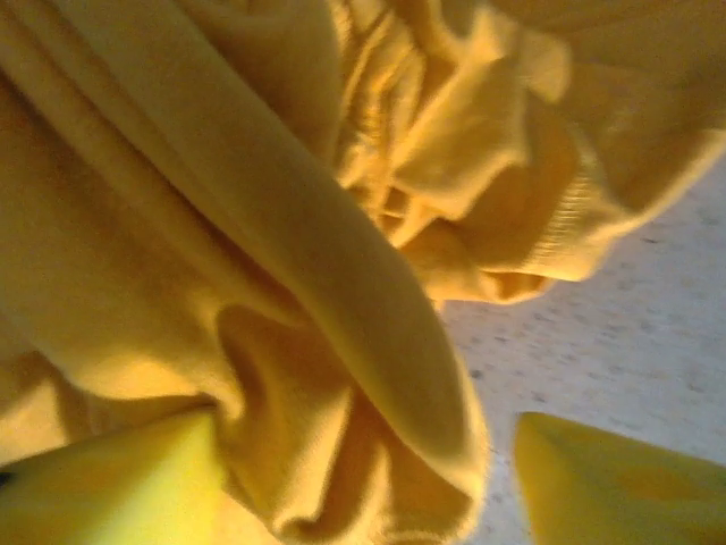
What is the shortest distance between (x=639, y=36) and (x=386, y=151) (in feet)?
0.361

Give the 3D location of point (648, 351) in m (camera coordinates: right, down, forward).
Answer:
(0.101, 0.028, 0.155)

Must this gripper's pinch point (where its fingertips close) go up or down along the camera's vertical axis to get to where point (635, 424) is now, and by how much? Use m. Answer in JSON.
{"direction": "down", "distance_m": 0.020}

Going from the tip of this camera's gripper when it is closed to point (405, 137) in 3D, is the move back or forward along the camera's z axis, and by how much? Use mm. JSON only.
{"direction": "forward", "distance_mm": 22}

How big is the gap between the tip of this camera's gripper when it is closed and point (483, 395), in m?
0.080

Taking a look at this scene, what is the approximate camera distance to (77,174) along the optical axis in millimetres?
75

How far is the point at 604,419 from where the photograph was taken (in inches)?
6.14

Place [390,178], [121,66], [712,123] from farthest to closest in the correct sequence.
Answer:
1. [712,123]
2. [390,178]
3. [121,66]

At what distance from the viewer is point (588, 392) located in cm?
15.7

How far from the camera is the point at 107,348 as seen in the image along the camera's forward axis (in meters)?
0.072

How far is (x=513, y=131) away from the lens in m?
0.129

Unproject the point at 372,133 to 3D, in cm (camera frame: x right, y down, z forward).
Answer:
(0.2, -3.4, 10.8)

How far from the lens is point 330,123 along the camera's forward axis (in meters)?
0.086

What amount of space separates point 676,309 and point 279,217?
0.151 metres

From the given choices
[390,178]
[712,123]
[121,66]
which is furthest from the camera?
[712,123]

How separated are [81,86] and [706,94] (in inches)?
7.08

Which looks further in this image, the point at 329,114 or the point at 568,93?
the point at 568,93

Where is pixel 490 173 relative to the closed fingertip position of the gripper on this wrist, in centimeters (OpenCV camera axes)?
(3.6, -6.3, 3.6)

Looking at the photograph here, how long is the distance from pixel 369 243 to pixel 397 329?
0.59 inches

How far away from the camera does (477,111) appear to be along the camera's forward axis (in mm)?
128

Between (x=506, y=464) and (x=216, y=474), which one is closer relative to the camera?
(x=216, y=474)

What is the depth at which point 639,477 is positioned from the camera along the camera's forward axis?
7.0 centimetres

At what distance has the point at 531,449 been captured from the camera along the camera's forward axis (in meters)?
0.080

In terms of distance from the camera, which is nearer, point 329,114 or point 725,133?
point 329,114

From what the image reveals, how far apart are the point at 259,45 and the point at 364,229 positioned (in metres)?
0.039

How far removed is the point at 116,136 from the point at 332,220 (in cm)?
3.9

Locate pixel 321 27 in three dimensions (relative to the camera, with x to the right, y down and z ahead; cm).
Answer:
(-0.8, -4.5, 8.1)
